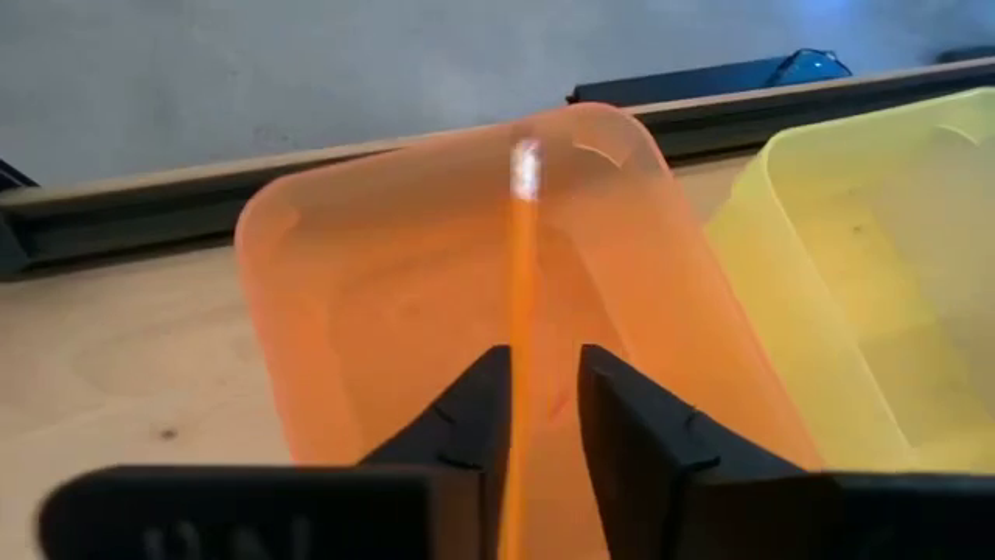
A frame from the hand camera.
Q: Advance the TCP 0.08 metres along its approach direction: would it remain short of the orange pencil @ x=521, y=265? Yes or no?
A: Yes.
